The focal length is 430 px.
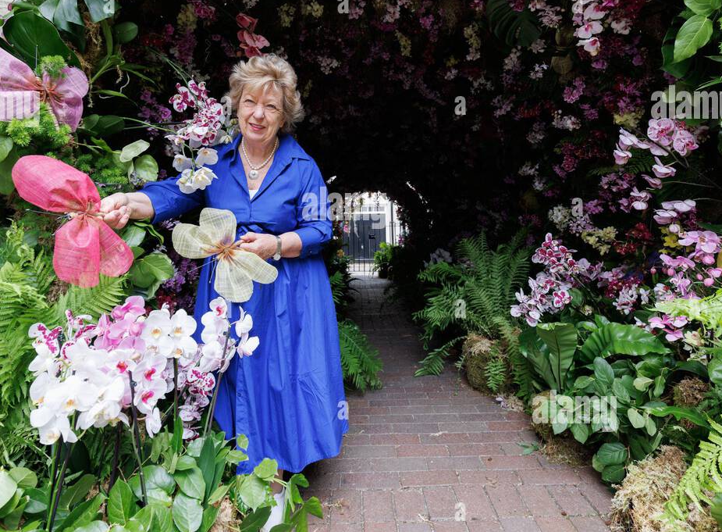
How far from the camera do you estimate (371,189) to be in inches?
424

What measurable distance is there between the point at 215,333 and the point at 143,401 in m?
0.33

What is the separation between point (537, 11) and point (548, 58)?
67 centimetres

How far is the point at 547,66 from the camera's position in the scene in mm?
3163

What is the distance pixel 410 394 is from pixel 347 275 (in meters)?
4.39

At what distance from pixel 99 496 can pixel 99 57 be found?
1574 millimetres

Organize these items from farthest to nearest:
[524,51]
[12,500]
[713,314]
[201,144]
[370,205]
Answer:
[370,205], [524,51], [201,144], [713,314], [12,500]

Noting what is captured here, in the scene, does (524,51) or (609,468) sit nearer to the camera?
(609,468)

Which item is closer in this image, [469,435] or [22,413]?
[22,413]

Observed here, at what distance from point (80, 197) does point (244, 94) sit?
816 millimetres

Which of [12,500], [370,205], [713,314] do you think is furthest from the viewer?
[370,205]

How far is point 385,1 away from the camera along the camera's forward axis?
2825mm

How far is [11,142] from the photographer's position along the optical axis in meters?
1.31

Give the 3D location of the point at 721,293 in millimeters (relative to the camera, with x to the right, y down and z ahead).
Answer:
(1310, 95, 1642)

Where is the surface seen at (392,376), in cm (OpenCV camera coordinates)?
(28, 100, 405)

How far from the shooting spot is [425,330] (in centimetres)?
463

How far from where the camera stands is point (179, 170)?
6.51 ft

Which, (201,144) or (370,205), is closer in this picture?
(201,144)

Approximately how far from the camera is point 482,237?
14.3 feet

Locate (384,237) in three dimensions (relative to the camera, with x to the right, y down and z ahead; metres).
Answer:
(1.20, -1.54, 23.14)

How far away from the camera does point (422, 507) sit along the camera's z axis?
200 cm

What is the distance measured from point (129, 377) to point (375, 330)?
517cm

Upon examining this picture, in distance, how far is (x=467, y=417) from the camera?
10.0 ft
